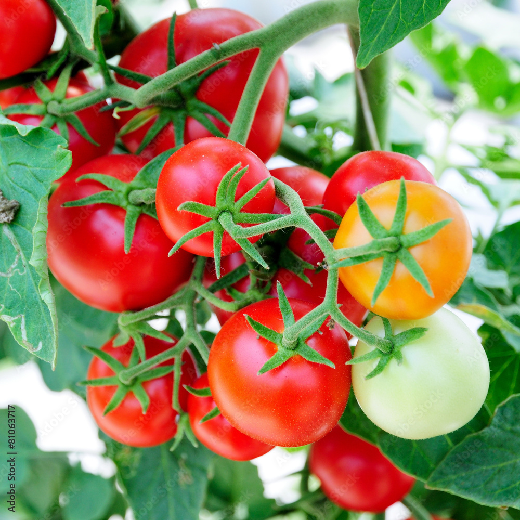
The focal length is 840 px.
Determine the physical width of the green tomato at 425,379. Roughly is fine. Spell it out.
fifty-three millimetres

In the real world, how wide is the yellow-orange tomato at 427,253? Roughly is fine. Spell it out.
fifty-one millimetres

